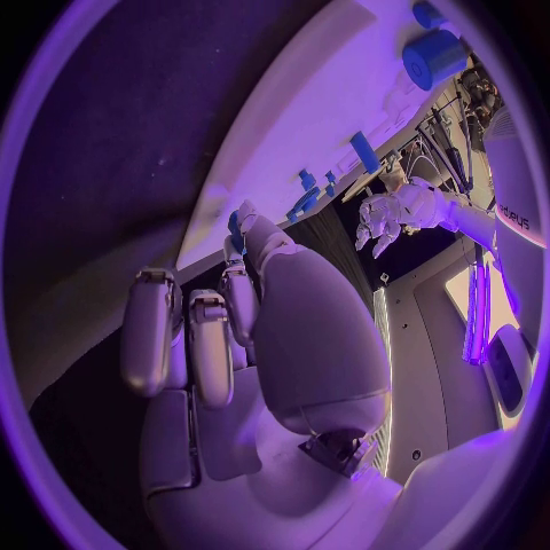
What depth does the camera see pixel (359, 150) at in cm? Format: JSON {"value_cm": 12.1}
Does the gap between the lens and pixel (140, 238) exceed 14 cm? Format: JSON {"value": false}
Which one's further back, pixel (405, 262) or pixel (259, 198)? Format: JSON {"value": "pixel (405, 262)"}
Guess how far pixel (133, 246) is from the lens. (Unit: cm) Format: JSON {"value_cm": 8.2}
